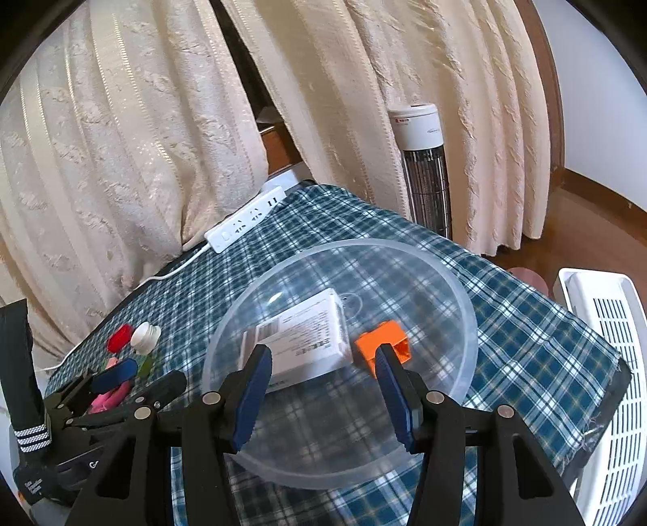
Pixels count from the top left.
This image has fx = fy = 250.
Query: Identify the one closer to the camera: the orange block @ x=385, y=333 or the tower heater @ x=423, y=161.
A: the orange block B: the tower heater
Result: A
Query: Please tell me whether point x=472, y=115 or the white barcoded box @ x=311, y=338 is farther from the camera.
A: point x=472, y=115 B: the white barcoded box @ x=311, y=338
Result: A
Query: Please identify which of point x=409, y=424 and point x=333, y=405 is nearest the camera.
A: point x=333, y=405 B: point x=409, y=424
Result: B
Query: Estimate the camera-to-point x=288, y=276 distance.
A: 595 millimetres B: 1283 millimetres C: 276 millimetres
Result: C
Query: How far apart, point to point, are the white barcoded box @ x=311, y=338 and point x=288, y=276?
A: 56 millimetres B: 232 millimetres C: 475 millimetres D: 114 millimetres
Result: D
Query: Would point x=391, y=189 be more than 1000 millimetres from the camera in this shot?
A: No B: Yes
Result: A
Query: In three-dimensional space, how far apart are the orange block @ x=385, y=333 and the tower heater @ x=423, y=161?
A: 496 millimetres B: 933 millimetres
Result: A
